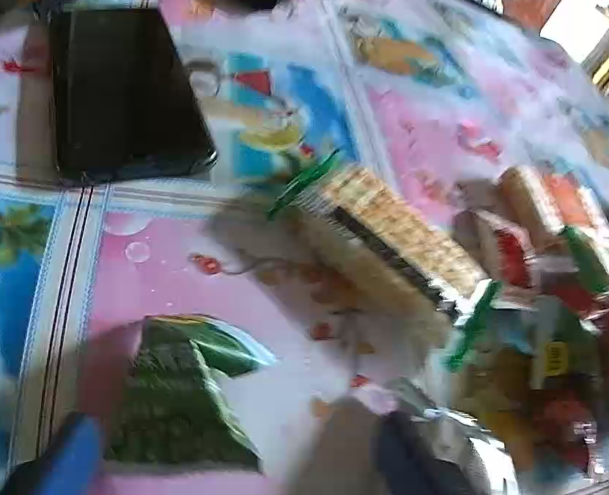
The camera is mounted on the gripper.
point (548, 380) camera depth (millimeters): 192
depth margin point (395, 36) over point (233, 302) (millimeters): 194
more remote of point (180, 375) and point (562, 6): point (562, 6)
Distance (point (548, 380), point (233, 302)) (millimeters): 156
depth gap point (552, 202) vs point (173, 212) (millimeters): 82
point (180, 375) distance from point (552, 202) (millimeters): 264
